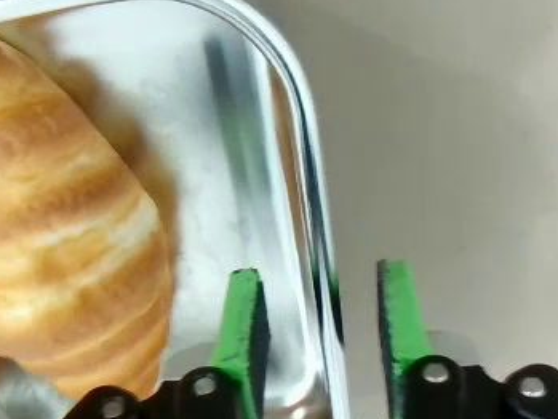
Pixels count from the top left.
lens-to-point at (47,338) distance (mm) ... 153
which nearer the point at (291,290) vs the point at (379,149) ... point at (379,149)
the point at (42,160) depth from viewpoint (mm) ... 139
